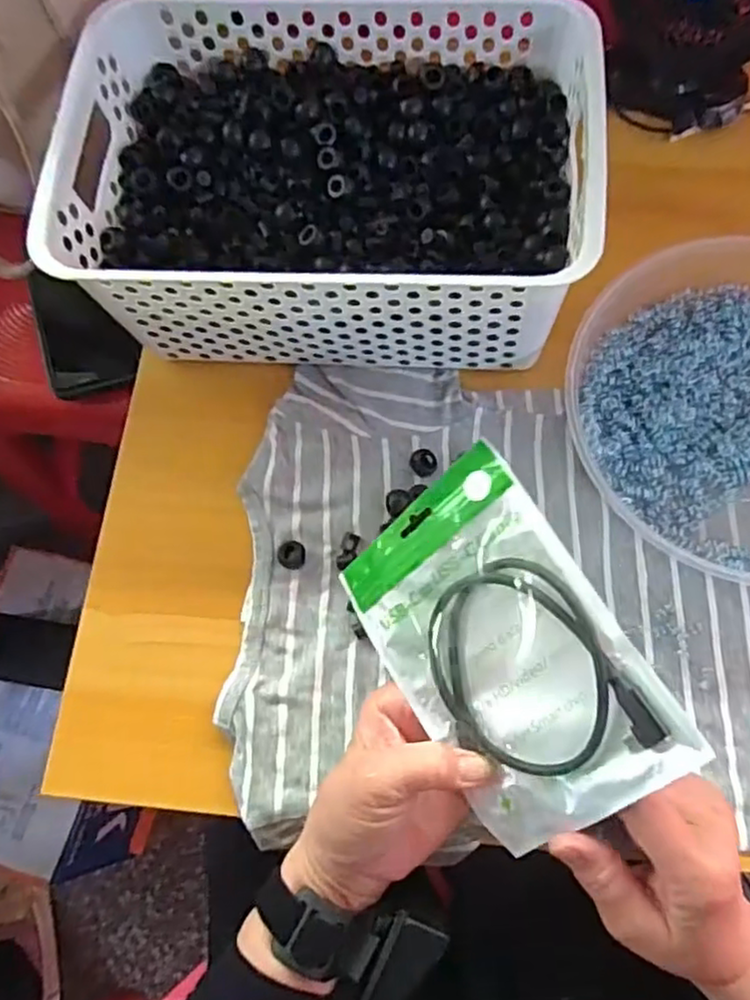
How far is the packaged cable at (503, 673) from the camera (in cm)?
32.8
